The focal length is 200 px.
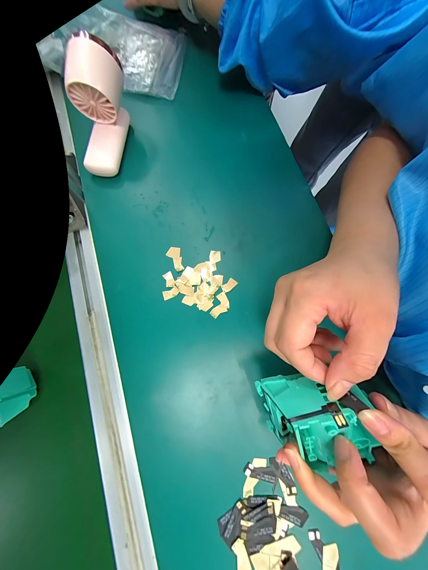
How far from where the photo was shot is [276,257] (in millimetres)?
257

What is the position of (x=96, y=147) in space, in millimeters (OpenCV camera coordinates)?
(-157, -186, 266)

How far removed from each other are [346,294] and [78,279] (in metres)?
0.285

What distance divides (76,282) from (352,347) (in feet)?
0.954

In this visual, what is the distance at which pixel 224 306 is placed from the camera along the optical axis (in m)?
0.241

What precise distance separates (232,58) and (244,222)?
0.707ft

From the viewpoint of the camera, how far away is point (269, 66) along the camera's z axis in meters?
0.257

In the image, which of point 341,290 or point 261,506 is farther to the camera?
point 261,506

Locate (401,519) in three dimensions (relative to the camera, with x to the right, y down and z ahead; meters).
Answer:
(0.107, 0.133, 0.113)

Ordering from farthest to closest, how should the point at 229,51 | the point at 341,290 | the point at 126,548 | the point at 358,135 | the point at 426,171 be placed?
the point at 358,135 > the point at 229,51 > the point at 126,548 > the point at 426,171 > the point at 341,290

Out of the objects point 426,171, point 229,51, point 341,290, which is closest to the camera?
point 341,290

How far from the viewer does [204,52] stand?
1.066ft

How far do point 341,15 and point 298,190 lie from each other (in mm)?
159

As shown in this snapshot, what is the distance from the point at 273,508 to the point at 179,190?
0.375m

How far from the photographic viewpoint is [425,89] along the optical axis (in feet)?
0.552

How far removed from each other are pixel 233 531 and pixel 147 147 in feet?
1.558

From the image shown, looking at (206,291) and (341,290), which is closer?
(341,290)

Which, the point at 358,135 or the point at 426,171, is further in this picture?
the point at 358,135

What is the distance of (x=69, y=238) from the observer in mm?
264

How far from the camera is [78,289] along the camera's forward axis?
0.246 m

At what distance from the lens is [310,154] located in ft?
1.923

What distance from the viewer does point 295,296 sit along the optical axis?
0.136m

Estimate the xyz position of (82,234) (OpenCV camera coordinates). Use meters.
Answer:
(-0.176, -0.068, 0.266)
